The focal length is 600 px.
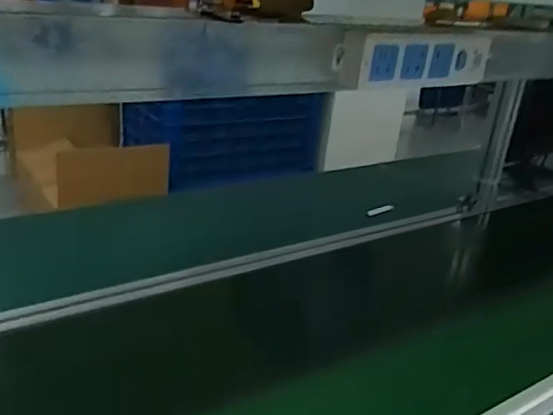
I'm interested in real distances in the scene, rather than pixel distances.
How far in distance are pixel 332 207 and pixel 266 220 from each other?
12.20 inches

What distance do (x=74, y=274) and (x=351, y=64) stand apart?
1390mm

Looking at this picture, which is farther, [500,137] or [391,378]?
[500,137]

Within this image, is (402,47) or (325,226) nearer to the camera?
(402,47)

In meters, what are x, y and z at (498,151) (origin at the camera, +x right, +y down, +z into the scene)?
(0.504, -0.126, 1.363)

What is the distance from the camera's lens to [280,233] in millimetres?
1657

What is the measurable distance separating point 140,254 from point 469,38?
4.300 ft

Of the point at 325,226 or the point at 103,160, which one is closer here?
the point at 325,226

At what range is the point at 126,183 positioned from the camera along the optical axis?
209.6cm

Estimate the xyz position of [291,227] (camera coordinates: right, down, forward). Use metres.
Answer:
(0.041, 0.055, 1.638)

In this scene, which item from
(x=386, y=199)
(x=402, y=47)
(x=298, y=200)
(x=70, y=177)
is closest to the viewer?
(x=402, y=47)

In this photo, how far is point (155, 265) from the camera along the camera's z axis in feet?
5.79

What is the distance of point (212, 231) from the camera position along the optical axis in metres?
1.74

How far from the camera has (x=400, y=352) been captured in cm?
116.8

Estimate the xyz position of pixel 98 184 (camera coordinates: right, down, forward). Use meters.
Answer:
(-0.608, -0.078, 2.044)

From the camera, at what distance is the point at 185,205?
5.770 ft

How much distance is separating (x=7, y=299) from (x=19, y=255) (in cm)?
12.4

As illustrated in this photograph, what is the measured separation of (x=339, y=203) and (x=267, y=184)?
0.33 m

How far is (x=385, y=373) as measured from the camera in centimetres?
114.9

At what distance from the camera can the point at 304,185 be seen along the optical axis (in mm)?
1633

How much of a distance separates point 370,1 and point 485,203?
889 millimetres

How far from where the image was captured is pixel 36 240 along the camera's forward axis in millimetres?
1710

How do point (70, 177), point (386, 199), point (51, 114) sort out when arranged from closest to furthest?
point (386, 199) < point (70, 177) < point (51, 114)
